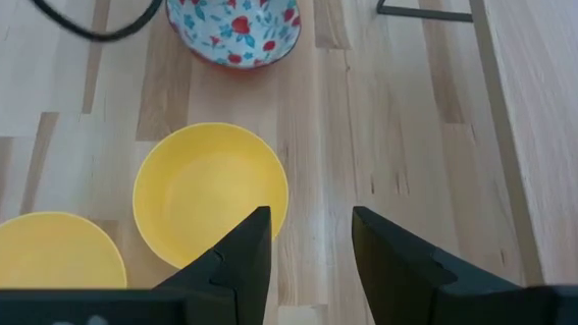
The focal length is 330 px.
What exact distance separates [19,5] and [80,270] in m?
0.28

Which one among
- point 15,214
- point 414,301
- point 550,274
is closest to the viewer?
point 414,301

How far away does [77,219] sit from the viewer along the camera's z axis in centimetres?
23.7

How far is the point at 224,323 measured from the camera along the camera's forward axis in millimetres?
51

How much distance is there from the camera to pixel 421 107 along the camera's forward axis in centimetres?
36.0

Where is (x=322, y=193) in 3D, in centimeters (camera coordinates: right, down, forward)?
(3.2, 2.9, 31.7)

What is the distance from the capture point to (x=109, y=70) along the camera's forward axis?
1.050 ft

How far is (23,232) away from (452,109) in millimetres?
410

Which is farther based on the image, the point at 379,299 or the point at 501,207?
the point at 501,207

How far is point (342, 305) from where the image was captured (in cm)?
29.0

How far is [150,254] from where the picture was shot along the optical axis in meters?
0.28

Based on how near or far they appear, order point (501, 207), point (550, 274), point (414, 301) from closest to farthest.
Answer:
point (414, 301)
point (550, 274)
point (501, 207)

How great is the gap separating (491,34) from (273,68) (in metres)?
0.20

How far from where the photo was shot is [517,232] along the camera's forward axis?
185 mm

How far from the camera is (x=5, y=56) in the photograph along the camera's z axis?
0.31 meters

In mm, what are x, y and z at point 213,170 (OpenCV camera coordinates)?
(-69, 7, 301)

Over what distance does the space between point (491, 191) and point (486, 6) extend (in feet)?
0.65

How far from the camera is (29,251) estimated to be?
0.25 metres

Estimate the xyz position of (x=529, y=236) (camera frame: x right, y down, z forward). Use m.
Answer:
(0.127, 0.039, 0.178)

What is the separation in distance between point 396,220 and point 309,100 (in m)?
0.15

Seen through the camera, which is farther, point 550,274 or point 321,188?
point 321,188

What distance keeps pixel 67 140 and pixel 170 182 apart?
10.6cm
